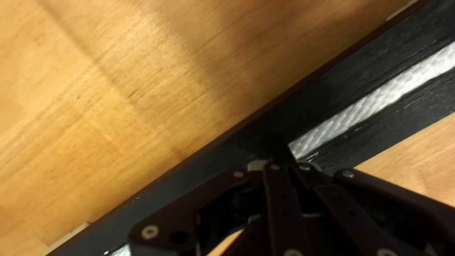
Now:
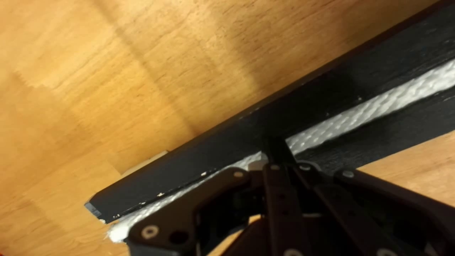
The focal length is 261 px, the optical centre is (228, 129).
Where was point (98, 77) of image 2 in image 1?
[13, 165]
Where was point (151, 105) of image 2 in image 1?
[66, 184]
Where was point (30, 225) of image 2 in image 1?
out of view
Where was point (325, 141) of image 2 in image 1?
moved
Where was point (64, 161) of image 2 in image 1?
out of view
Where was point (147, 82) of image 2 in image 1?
[58, 166]
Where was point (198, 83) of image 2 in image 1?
[105, 163]
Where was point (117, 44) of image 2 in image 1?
[26, 138]
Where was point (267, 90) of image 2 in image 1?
[165, 165]
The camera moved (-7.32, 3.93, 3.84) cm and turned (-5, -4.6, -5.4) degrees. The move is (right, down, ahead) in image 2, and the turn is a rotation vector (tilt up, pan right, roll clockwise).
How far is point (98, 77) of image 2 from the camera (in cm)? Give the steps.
In image 1: (13, 165)
Lens distortion: small
Corrected for the turn = (13, 165) rotated by (5, 4.6, 5.4) degrees = (46, 123)
Parallax in x = 46 − 98 = -52 px
Pixels from centre = 46 − 228 = -182 px
Depth = (focal length × move right − pixels from centre × move ahead) / parallax = (261 × (-7.32) − (-182) × 3.84) / (-52) = (-1910.52 − (-698.88)) / (-52) = -1211.64 / (-52) = 23.3 cm
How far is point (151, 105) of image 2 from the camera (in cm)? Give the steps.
In image 1: (66, 184)
Lens distortion: small
Corrected for the turn = (66, 184) rotated by (5, 4.6, 5.4) degrees = (92, 145)
Parallax in x = 92 − 151 = -59 px
Pixels from centre = 92 − 228 = -136 px
Depth = (focal length × move right − pixels from centre × move ahead) / parallax = (261 × (-7.32) − (-136) × 3.84) / (-59) = (-1910.52 − (-522.24)) / (-59) = -1388.28 / (-59) = 23.5 cm
